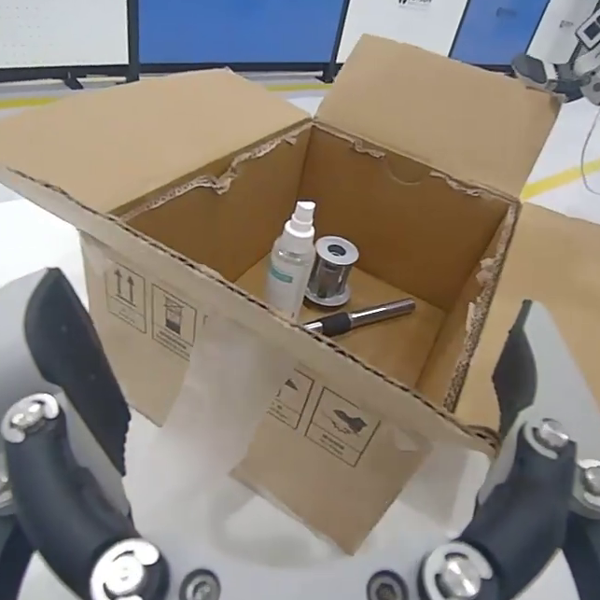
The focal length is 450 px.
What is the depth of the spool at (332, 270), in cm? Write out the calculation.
Real size ≈ 7.8 cm
Edges: (324, 308), (340, 237)
Size in pixels = √((340 - 324)² + (308 - 237)²) = 73 px
Depth = focal length × real size / size in pixels = 450 × 7.8 / 73 = 48.1 cm
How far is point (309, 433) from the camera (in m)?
0.259
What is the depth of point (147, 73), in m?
2.511
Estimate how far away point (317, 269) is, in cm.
46.8
